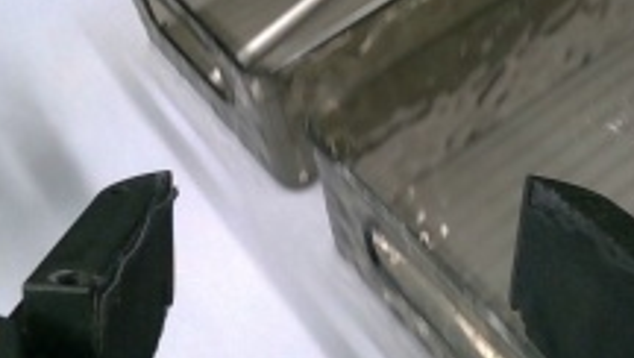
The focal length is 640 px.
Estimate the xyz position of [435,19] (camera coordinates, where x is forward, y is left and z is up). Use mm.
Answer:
(266, -49, 66)

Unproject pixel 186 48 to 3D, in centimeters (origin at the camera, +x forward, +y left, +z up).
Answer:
(30.2, 6.3, 6.3)

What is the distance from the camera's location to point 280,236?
27.8 centimetres

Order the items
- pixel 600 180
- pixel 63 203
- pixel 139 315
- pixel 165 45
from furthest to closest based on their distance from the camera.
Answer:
pixel 165 45
pixel 63 203
pixel 600 180
pixel 139 315

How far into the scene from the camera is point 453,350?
21.5 cm

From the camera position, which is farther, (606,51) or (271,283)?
(606,51)

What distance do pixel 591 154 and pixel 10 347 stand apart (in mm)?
264

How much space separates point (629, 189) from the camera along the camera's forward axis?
0.877 ft

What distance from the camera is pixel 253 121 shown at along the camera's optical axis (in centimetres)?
26.5

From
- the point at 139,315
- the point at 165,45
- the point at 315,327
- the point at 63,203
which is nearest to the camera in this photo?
the point at 139,315

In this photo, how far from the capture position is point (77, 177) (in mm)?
316

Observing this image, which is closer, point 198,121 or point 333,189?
point 333,189

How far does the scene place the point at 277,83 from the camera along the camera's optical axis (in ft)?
0.762

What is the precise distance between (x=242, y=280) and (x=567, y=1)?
0.177m

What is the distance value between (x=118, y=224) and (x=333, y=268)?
19.1cm

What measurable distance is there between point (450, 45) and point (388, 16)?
27 millimetres

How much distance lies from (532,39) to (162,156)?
179 mm

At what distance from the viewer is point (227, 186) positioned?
0.298 m

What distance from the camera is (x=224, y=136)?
0.317 meters

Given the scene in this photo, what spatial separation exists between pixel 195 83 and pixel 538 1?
0.548ft

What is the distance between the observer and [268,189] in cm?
29.4

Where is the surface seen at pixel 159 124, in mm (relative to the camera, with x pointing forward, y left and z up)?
(329, 82, 28)

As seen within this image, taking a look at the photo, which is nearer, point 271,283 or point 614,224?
point 614,224
